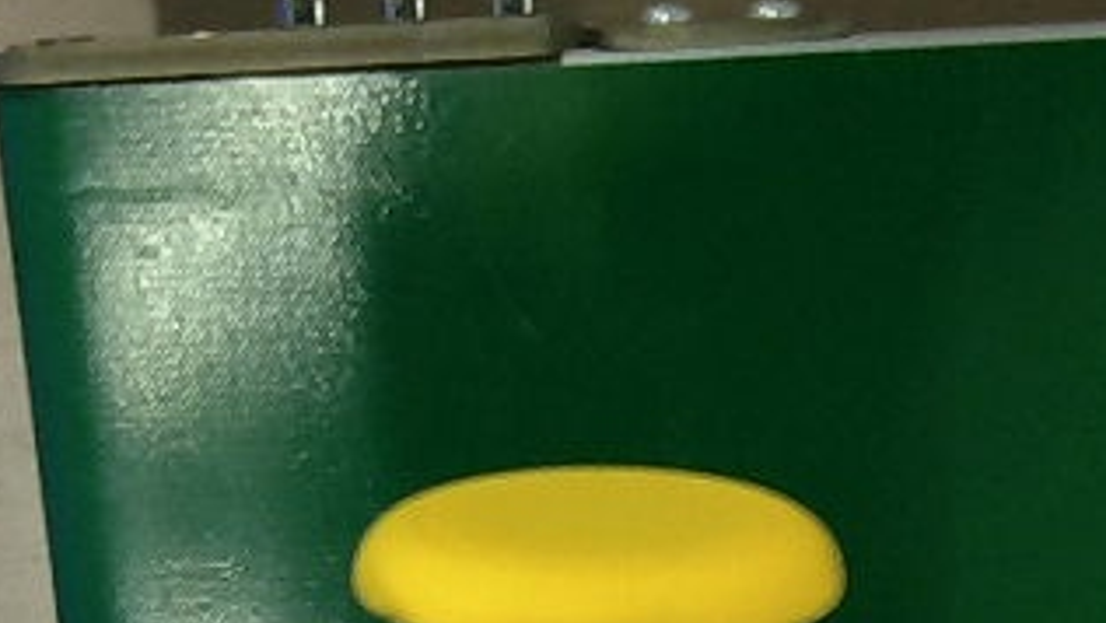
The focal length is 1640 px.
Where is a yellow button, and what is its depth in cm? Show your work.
Pixel: (568, 565)
Edge pixels: (355, 563), (841, 563)
Apparent size = 841 − 355 = 486 px
Real size ≈ 4.6 cm
Depth = focal length × real size ÷ apparent size = 1640 × 4.6 ÷ 486 = 15.5 cm
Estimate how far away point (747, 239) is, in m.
0.241
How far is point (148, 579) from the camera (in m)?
0.255
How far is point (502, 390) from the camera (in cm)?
24.5
